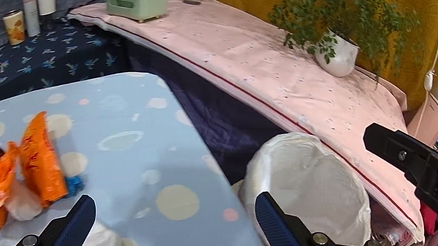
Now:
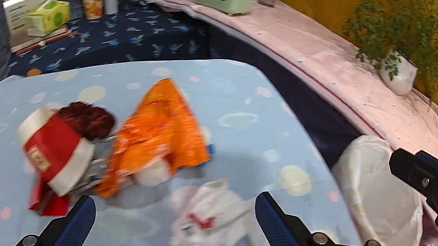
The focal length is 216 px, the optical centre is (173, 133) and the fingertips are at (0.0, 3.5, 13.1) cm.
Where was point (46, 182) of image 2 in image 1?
out of view
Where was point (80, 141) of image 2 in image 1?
out of view
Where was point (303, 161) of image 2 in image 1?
[191, 178]
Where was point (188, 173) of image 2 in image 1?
[62, 205]
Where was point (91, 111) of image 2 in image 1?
out of view
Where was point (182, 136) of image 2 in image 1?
[43, 172]
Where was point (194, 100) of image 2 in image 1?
[78, 126]
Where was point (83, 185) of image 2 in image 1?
out of view
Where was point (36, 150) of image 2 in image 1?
out of view
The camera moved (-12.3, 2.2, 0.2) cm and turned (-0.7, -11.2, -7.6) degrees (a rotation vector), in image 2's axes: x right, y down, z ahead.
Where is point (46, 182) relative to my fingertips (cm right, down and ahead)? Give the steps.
Match in image 1: out of view, so can't triangulate
Depth by eye ≈ 19.9 cm
Right of the camera ≈ -13.7 cm
Down from the camera ≈ 5.2 cm
Offset = (right, down, depth) - fingertips = (-13.7, 5.2, 19.9) - (0.0, 3.5, 13.1) = (-13.7, 1.7, 6.8) cm
Would closing now pinch that exact spot? no
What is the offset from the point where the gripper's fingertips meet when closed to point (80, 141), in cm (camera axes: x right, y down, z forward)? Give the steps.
Match in image 1: out of view, so can't triangulate
Depth by eye ≈ 24.4 cm
Right of the camera ≈ -11.3 cm
Down from the camera ≈ 0.9 cm
Offset = (right, down, depth) - fingertips = (-11.3, 0.9, 24.4) - (0.0, 3.5, 13.1) = (-11.3, -2.6, 11.3) cm
Would closing now pinch that exact spot? no
